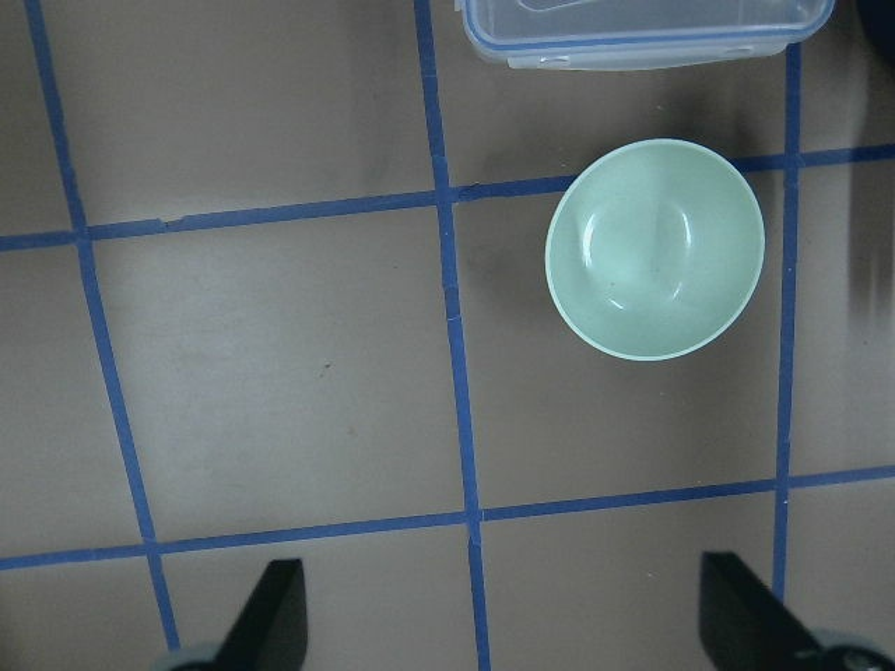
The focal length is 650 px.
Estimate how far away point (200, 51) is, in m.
0.41
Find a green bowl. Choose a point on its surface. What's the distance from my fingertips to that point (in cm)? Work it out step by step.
Where the fingertips would meet: at (498, 569), depth ≈ 16.0 cm
Green bowl: at (653, 255), depth ≈ 44.8 cm
Forward = object depth − fingertip depth = 44.8 − 16.0 = 28.8 cm
Right of the fingertips ≈ 12.8 cm
Down from the fingertips ≈ -11.3 cm
Total distance = √(forward² + right² + down²) = √(28.8² + 12.8² + (-11.3)²) = 33.5 cm
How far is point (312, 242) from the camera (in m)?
0.44
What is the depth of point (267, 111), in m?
0.42
